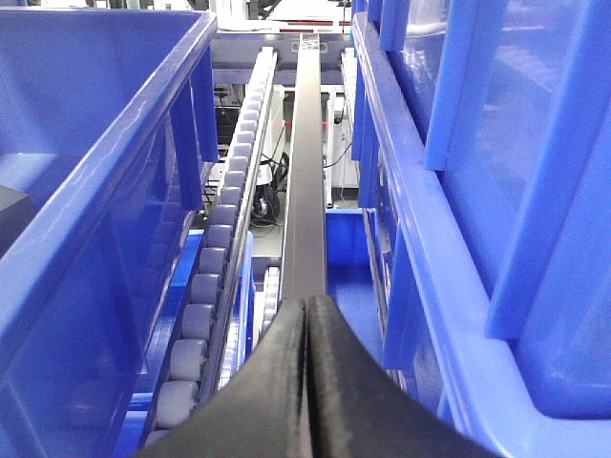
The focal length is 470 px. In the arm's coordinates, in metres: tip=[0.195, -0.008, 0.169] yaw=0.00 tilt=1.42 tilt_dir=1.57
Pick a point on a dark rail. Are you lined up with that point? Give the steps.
Dark rail: pixel (307, 172)
Going straight down, the gripper lands at: (303, 380)
Offset right in the image ≈ 0.010 m
Offset up in the image ≈ 0.393 m
Image right, in the arm's axes = (cos(yaw), sin(yaw)) = (cos(0.00), sin(0.00)) = (1.000, 0.000)
Image up, in the arm's axes = (-sin(yaw), cos(yaw)) = (0.000, 1.000)
Move = offset right * image right + offset up * image up = 0.010 * (1.000, 0.000) + 0.393 * (0.000, 1.000) = (0.010, 0.393) m
Target = tip + move = (0.195, -0.008) + (0.010, 0.393) = (0.205, 0.385) m
Distance to move = sqrt(0.010^2 + 0.393^2) = 0.393 m
Lined up (within 0.02 m)? 0.393 >= 0.02, so no
